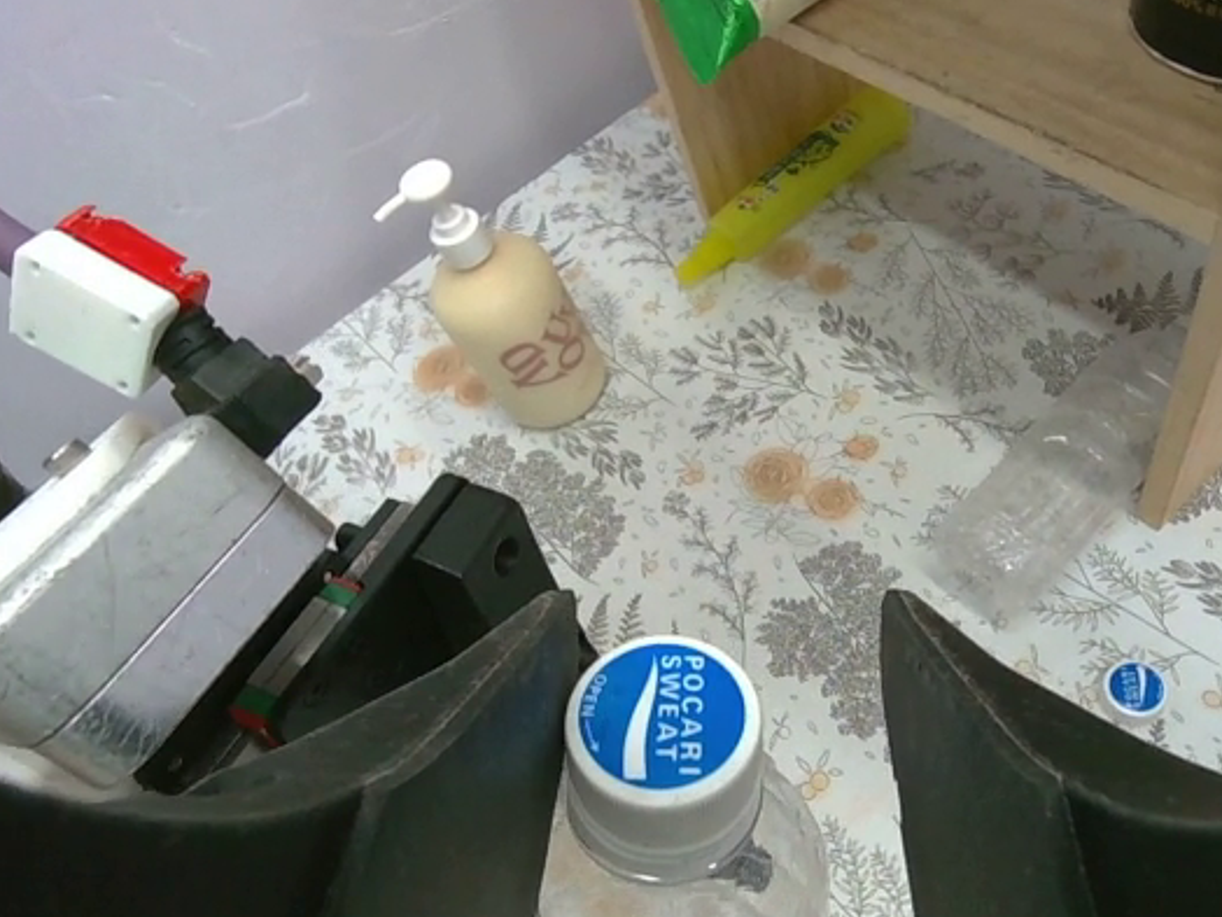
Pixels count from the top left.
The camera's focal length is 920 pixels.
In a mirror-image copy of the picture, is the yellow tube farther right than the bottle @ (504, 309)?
no

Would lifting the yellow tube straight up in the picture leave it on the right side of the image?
yes

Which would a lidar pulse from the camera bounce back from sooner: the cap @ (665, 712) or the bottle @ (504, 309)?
the cap

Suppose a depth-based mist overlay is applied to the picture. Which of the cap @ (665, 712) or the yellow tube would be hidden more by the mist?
the yellow tube

